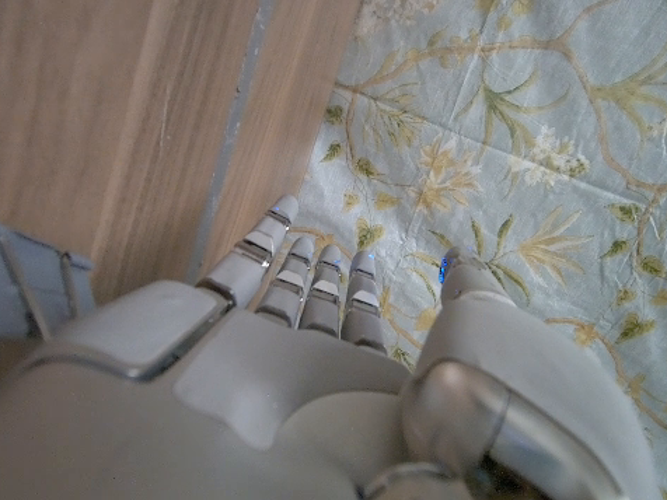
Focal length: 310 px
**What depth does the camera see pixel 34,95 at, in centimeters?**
9.8 cm

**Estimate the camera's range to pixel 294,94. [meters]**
0.314 m

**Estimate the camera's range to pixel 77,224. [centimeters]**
12.7 cm

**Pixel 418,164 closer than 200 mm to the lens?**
Nope

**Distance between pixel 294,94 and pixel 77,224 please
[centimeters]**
23.8 cm

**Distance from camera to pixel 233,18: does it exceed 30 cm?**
Nope

